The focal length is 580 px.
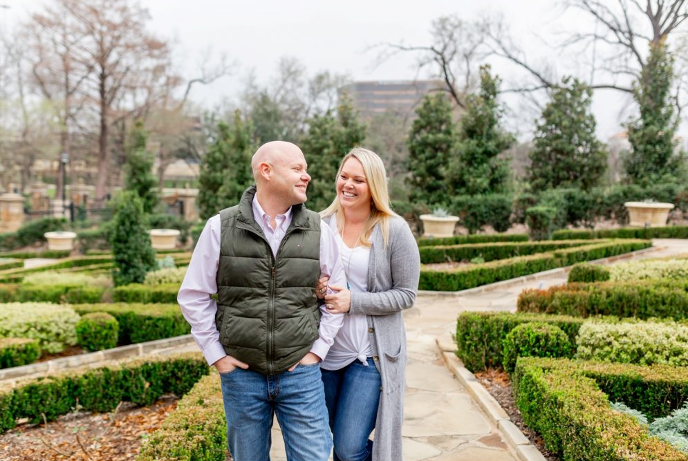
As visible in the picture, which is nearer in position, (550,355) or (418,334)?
(550,355)

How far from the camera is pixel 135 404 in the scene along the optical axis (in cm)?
512

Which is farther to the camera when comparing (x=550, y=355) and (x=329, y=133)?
(x=329, y=133)

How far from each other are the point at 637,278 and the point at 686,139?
2587 centimetres

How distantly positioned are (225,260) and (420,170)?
1680 centimetres

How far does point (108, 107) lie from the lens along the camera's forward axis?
29.7 meters

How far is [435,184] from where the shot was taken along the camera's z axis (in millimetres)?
18505

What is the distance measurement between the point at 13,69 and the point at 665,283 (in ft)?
114

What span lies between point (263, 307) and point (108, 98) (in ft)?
103

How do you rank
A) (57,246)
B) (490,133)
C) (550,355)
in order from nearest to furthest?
(550,355) → (490,133) → (57,246)

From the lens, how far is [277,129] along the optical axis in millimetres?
31790

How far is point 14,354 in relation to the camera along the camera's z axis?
634cm

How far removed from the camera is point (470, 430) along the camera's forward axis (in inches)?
164

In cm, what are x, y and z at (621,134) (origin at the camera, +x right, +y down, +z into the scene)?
(1644, -569, 3462)

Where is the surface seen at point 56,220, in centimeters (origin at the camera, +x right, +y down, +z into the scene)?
(-1125, -41, 2285)

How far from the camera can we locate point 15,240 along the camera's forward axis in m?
22.7

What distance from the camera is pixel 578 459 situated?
3.13 metres

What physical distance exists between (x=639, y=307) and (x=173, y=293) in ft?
20.6

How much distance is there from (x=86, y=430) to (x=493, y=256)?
933 cm

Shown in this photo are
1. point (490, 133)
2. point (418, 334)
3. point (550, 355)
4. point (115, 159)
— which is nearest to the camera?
point (550, 355)

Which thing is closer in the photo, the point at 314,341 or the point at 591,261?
the point at 314,341

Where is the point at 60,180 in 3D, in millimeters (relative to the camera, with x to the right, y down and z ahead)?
(-17637, -3141, 36343)

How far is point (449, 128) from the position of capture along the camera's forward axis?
1883cm
